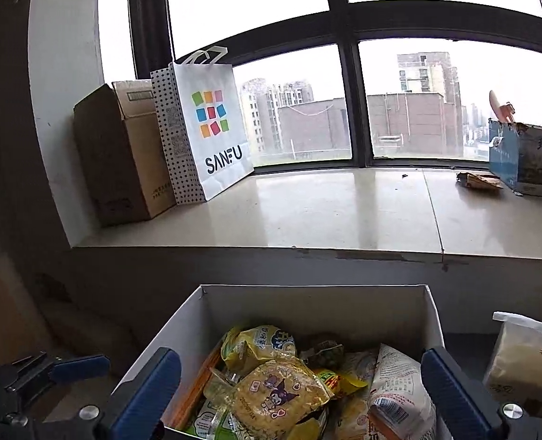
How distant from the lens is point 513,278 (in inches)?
10.70

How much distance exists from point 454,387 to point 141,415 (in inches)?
4.02

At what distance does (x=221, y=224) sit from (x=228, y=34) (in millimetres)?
767

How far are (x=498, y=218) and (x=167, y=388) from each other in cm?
51.0

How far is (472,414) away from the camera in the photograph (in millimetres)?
53

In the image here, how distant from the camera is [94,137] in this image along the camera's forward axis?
686 mm

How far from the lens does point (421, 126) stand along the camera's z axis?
2.497 feet

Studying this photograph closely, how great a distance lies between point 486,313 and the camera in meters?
0.305

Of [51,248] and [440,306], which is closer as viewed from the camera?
[440,306]

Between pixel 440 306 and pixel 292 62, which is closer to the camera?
pixel 440 306

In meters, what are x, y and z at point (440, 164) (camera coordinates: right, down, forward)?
(0.493, -0.185, 0.749)

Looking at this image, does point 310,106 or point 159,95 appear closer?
point 159,95

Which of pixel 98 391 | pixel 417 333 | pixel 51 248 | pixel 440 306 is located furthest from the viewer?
pixel 51 248

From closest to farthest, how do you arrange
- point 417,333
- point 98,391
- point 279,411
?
point 279,411
point 417,333
point 98,391

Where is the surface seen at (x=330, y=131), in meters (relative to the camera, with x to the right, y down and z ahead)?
(0.184, -0.288, 0.891)

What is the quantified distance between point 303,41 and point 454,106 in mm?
493

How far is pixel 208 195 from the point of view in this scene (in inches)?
30.66

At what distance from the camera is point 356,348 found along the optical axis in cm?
32.0

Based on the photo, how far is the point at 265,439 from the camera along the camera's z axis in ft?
0.635

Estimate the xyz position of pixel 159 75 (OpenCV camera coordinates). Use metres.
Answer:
(-0.303, -0.398, 0.672)

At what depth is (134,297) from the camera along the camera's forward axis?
2.100ft

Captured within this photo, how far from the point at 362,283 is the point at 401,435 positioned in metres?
0.241

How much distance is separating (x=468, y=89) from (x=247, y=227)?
750 millimetres
